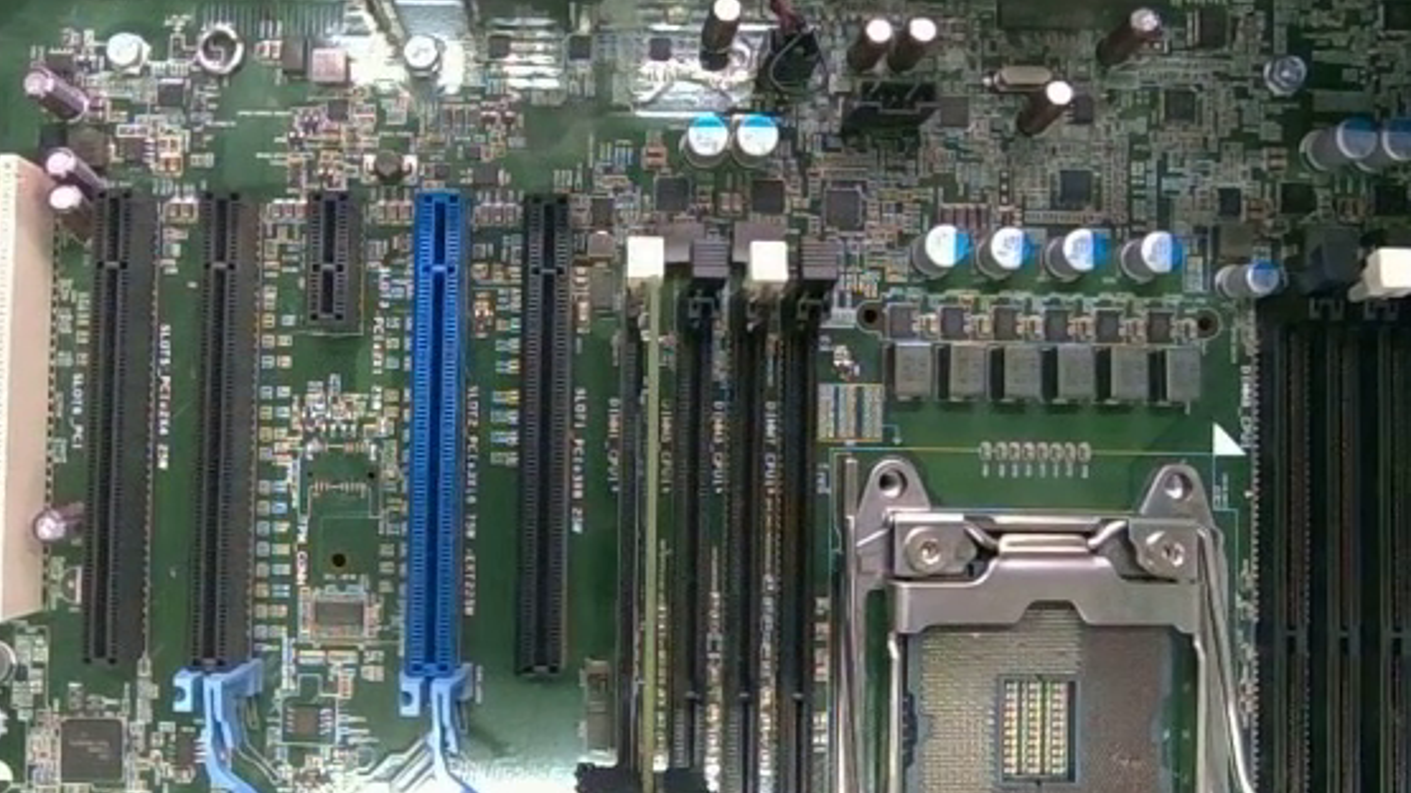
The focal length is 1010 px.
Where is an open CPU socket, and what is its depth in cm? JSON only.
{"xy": [1041, 712], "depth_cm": 19.1}
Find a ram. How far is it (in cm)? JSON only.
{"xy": [647, 519], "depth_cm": 18.7}
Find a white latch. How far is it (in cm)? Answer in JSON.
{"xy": [647, 260], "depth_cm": 17.6}
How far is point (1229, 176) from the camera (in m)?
0.20
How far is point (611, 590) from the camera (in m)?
0.19
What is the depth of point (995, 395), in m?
0.19
